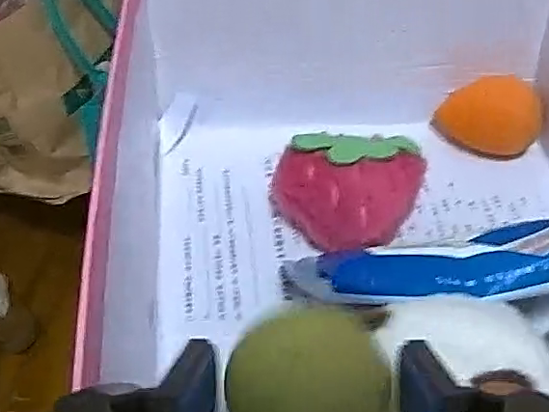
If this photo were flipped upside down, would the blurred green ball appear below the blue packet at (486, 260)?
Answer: no
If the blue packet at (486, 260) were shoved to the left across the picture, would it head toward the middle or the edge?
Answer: the middle
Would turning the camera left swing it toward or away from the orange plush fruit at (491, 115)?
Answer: away from
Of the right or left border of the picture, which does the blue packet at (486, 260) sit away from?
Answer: left
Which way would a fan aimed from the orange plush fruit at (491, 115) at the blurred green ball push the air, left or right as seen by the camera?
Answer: left
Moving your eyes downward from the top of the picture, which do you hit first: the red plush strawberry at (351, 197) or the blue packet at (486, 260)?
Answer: the red plush strawberry
